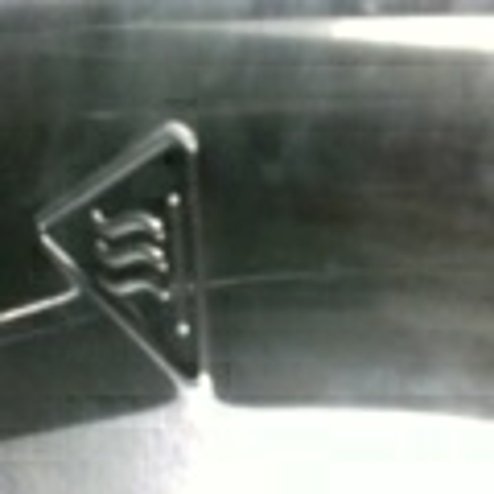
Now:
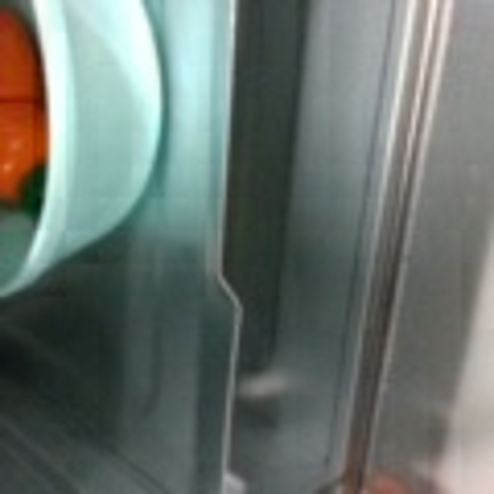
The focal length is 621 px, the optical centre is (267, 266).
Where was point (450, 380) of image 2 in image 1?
out of view
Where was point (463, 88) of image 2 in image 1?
out of view
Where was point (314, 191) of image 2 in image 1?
out of view
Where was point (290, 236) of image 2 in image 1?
out of view
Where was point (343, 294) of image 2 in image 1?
out of view
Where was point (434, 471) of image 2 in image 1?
out of view
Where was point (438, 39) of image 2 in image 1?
out of view
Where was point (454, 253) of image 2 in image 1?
out of view
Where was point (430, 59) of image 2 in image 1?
out of view
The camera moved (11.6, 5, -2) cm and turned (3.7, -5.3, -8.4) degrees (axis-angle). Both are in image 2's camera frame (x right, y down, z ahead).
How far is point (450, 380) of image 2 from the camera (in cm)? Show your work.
Same point in image 1: out of view, so can't triangulate
Depth: about 23.4 cm
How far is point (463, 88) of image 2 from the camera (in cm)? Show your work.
Same point in image 1: out of view, so can't triangulate
Depth: about 20.7 cm
